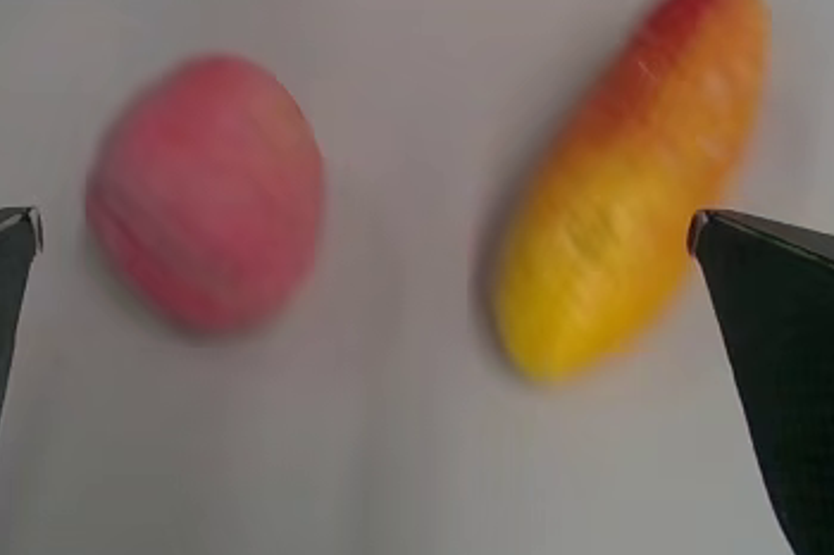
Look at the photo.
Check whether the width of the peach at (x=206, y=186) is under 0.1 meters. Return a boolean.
True
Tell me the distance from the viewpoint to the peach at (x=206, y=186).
About 0.219 meters
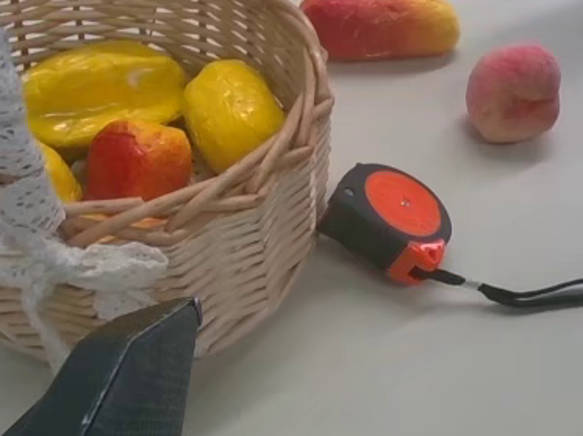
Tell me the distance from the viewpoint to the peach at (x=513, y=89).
About 0.350 meters
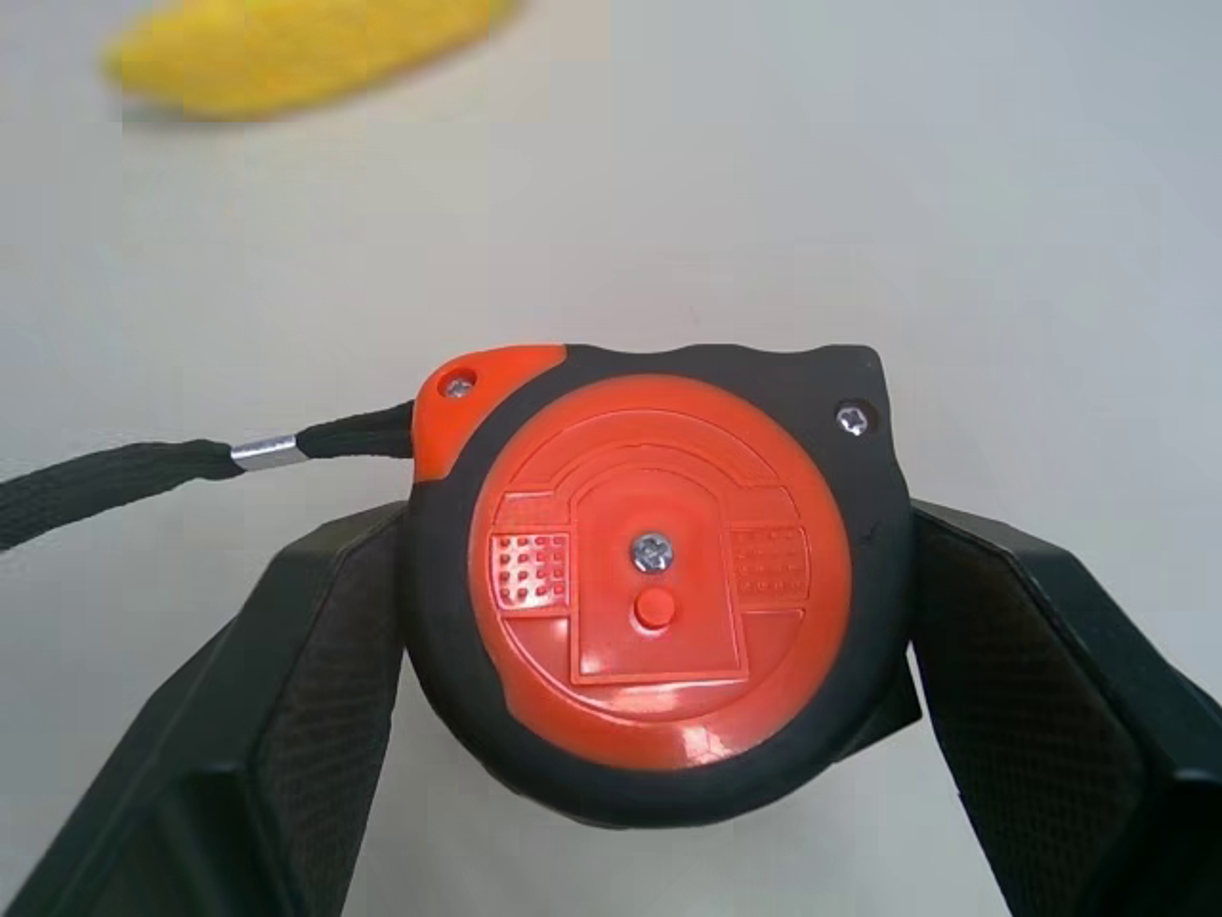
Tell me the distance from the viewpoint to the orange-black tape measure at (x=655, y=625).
About 0.078 meters
